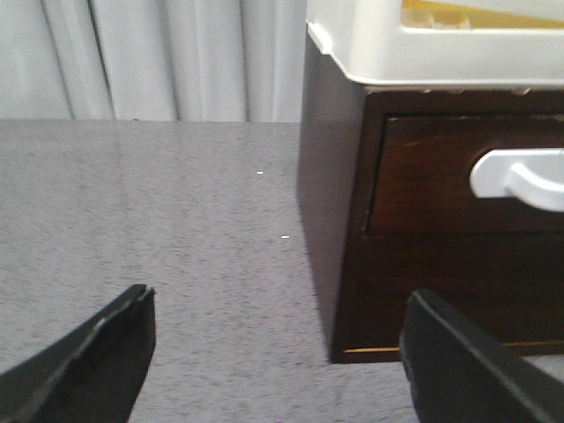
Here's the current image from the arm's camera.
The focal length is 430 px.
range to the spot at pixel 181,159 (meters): 0.623
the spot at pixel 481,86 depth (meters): 0.235
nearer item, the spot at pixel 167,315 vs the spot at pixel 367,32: spot at pixel 367,32
